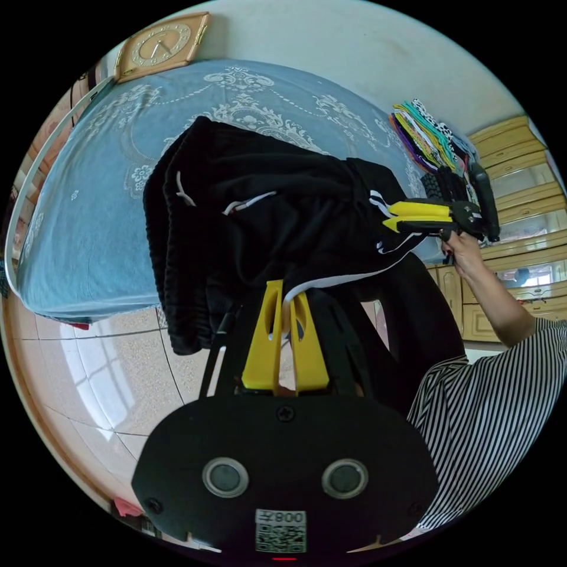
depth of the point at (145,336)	55 cm
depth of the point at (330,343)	8 cm
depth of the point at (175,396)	57 cm
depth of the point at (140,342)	54 cm
